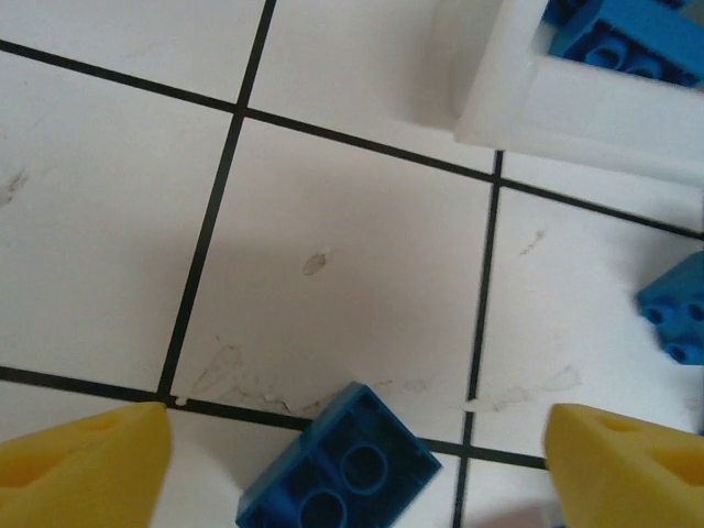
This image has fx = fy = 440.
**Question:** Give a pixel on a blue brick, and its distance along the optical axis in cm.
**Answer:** [336, 474], 11.3 centimetres

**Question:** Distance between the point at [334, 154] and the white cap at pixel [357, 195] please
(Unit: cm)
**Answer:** Not found

